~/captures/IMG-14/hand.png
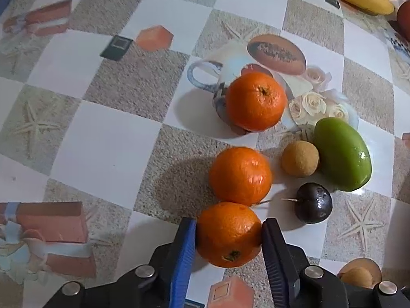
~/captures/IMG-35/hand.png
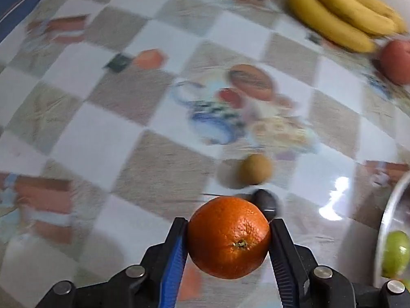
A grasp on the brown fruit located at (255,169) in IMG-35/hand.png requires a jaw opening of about 2.6 cm.
